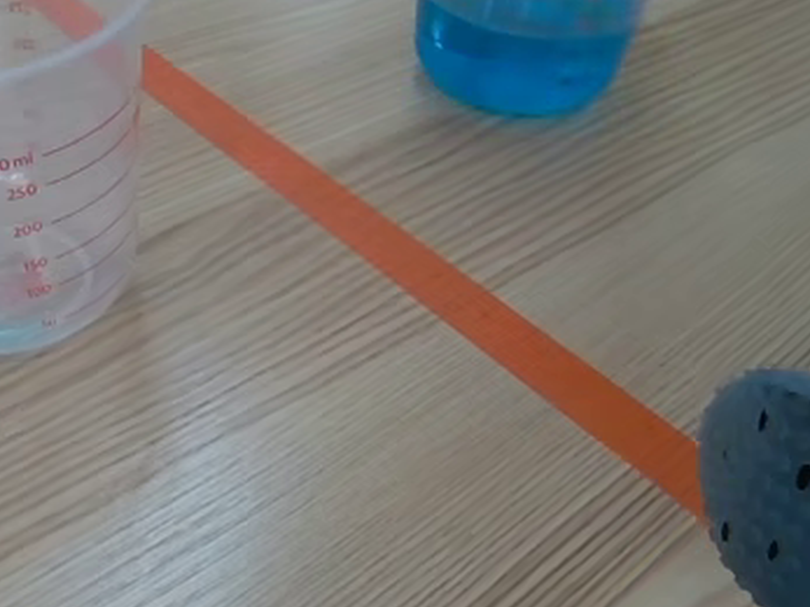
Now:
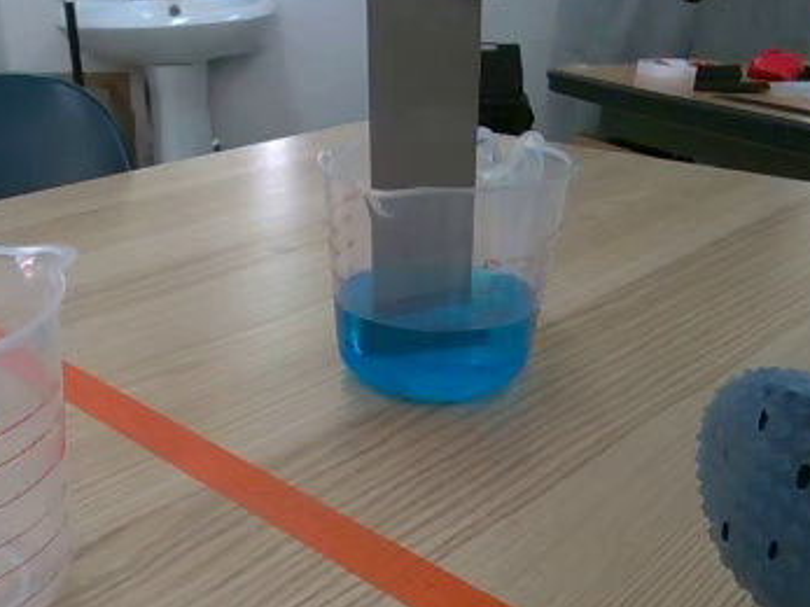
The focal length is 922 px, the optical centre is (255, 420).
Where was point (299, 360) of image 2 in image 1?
[370, 48]
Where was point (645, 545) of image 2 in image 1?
[701, 293]
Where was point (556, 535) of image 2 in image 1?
[615, 274]
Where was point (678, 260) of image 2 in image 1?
out of view
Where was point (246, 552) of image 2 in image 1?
[306, 261]
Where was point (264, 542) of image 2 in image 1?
[325, 253]
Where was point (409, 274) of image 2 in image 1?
out of view
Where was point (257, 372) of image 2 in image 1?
[324, 58]
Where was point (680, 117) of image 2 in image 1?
out of view
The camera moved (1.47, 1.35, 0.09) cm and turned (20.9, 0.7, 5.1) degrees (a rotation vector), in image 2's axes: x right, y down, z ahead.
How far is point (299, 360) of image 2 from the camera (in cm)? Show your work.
Same point in image 1: (370, 48)
Lens distortion: small
With the camera's turn undone = (370, 48) rotated by (-20.9, -0.7, -5.1) degrees = (334, 395)
Disparity in x = 334 - 299 = 35 px
Pixels from centre = 334 - 255 = 79 px
Depth = (focal length × move right - pixels from centre × move ahead) / disparity = (922 × 1.47 - 79 × 0.09) / 35 = (1355.34 - 7.11) / 35 = 1348.23 / 35 = 38.5 cm
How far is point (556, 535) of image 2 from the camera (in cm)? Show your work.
Same point in image 1: (615, 274)
Lens distortion: small
With the camera's turn undone = (615, 274) rotated by (-20.9, -0.7, -5.1) degrees = (604, 582)
Disparity in x = 604 - 556 = 48 px
Pixels from centre = 604 - 255 = 349 px
Depth = (focal length × move right - pixels from centre × move ahead) / disparity = (922 × 1.47 - 349 × 0.09) / 48 = (1355.34 - 31.41) / 48 = 1323.93 / 48 = 27.6 cm
